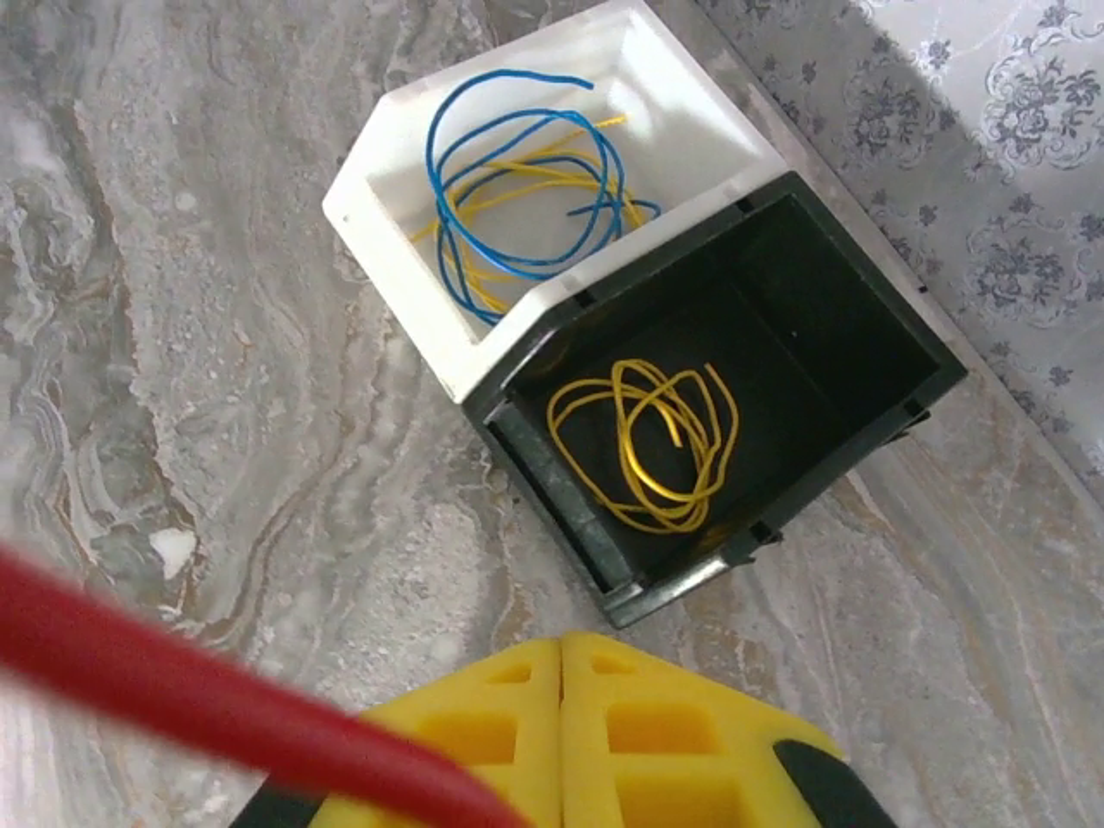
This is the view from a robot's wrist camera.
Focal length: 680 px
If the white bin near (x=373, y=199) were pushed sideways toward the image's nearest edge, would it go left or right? left
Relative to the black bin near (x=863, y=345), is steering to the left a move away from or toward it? away from
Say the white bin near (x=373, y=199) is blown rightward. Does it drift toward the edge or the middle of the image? the middle
